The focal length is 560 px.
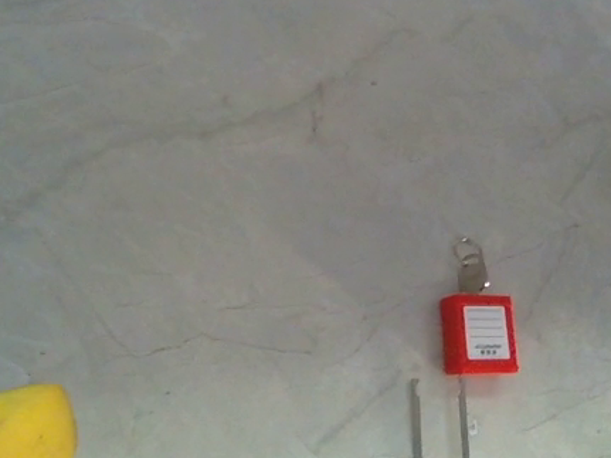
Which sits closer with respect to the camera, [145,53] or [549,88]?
[145,53]

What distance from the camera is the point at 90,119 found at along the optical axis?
324mm

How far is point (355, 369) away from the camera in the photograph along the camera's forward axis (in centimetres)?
31.4

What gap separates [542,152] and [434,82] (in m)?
0.09

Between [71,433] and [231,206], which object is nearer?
[71,433]

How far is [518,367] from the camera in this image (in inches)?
12.34

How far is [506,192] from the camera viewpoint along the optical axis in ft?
1.22

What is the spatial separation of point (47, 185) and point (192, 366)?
4.90 inches

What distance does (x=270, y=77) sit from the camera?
0.36m

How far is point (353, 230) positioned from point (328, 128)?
0.07 meters

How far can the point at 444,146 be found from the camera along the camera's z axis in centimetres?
37.2

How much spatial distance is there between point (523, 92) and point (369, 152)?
14.1 cm

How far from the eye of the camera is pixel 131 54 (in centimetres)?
34.2

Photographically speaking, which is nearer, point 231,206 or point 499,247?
point 231,206

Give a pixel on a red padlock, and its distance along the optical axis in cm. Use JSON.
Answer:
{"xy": [478, 335], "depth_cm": 31.4}

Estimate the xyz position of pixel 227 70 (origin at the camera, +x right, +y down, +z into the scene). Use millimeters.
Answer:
(-49, -100, 353)

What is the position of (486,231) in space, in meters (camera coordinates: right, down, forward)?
(0.120, 0.002, 0.359)

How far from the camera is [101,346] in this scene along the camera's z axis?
0.29 meters

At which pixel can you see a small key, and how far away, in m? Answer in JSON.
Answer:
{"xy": [471, 268], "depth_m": 0.348}
